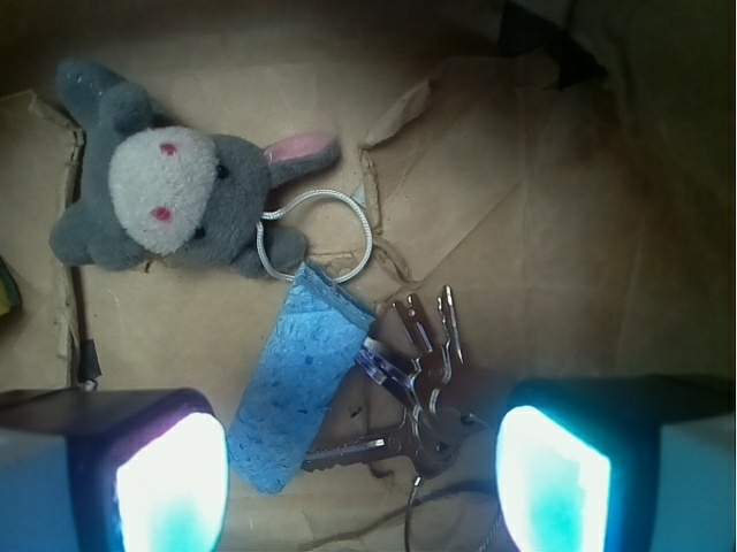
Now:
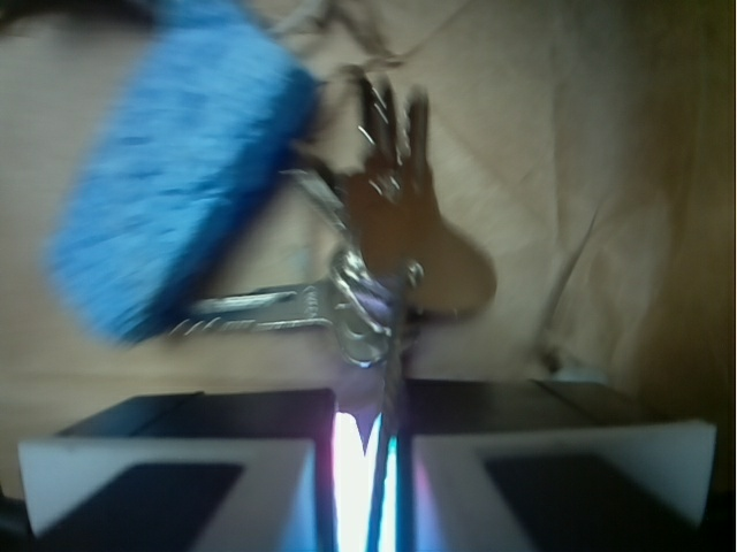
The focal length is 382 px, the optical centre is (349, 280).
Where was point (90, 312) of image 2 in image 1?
[246, 475]
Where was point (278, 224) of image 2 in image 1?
[353, 395]
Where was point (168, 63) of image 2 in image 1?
[290, 332]
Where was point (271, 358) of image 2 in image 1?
[351, 477]
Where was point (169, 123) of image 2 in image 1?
[294, 371]
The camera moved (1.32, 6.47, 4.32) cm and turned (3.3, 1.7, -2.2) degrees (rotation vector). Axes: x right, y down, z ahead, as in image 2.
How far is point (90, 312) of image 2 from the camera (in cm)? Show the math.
In image 1: (246, 475)
Lens distortion: too large to triangulate
Estimated depth ~ 7.7 cm
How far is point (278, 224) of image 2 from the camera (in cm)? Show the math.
In image 1: (353, 395)
Lens distortion: small
Without the rotation = (353, 395) rotated by (-3.3, -1.7, 2.2) degrees = (337, 419)
Parallax in y = 419 - 224 = 195 px
Pixels from centre = 419 - 280 = 139 px
Depth = (focal length * move down - pixels from centre * move ahead) / parallax = (382 * 6.47 - 139 * 4.32) / 195 = (2471.54 - 600.48) / 195 = 1871.06 / 195 = 9.6 cm
